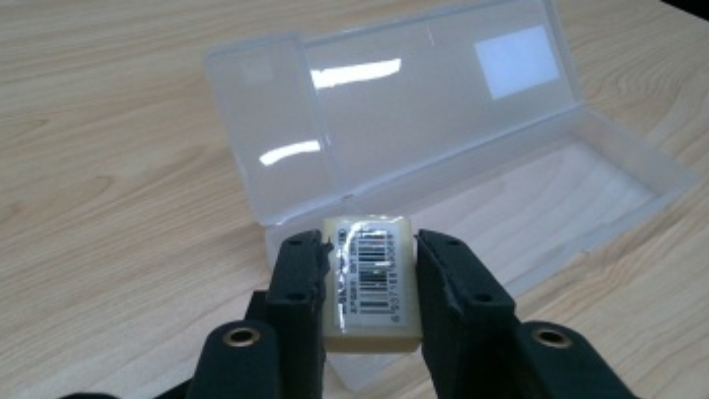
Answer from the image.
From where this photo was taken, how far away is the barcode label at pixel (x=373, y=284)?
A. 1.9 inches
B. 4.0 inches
B. 4.0 inches
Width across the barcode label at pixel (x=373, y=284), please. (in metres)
0.015 metres
